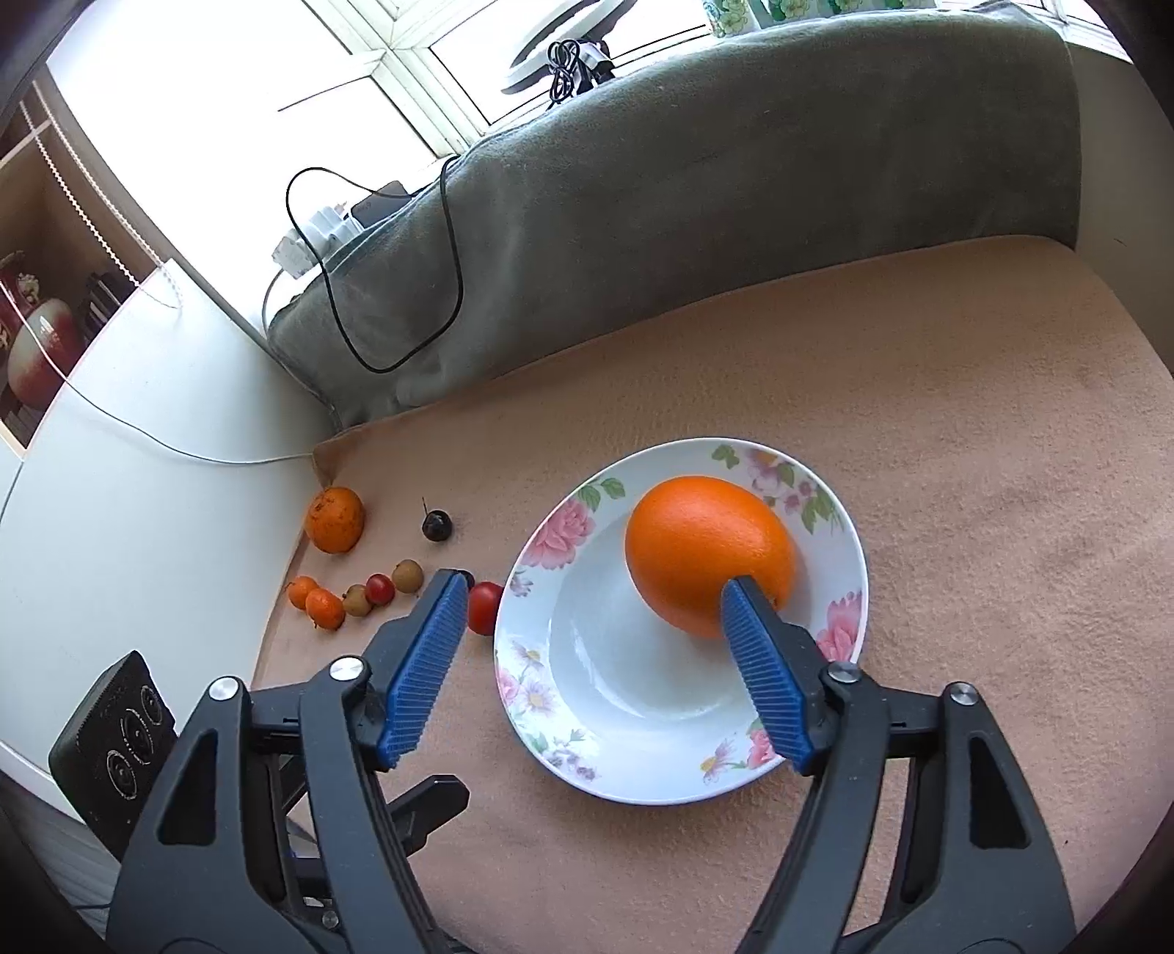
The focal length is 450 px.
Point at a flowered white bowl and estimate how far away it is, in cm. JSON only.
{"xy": [633, 710], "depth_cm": 18.7}
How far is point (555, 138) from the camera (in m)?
0.234
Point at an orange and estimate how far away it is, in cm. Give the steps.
Location: (695, 534)
Edges: (635, 585), (777, 519)
Span in pixels = √((777 − 635)² + (585 − 519)²) = 157 px
True span ≈ 6.2 cm
Depth = focal length × true span ÷ span in pixels = 450 × 6.2 ÷ 157 = 17.8 cm
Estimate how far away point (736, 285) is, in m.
0.306
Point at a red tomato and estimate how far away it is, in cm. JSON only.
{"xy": [486, 594], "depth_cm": 25.7}
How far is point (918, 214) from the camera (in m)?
0.218
